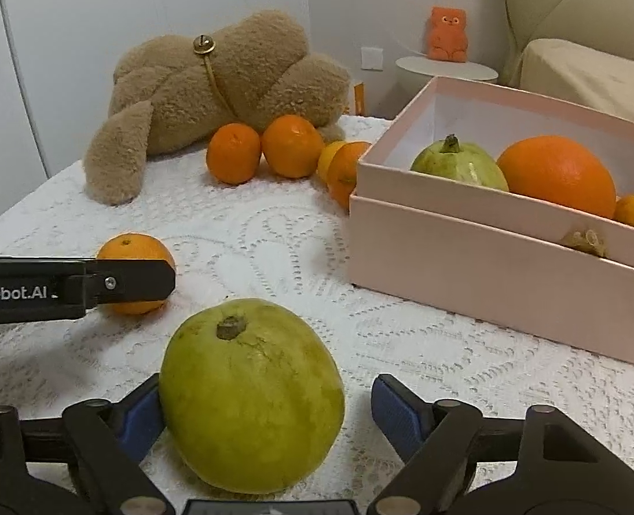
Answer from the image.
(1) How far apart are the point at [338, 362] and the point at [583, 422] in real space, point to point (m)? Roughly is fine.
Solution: 0.11 m
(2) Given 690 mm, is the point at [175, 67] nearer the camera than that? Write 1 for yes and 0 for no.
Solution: 1
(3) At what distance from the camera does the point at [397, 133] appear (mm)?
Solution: 235 mm
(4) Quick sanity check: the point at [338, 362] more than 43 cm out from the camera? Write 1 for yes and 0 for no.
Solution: 0
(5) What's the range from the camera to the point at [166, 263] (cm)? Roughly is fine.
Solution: 18 cm
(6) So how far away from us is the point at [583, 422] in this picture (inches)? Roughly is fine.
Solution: 6 in
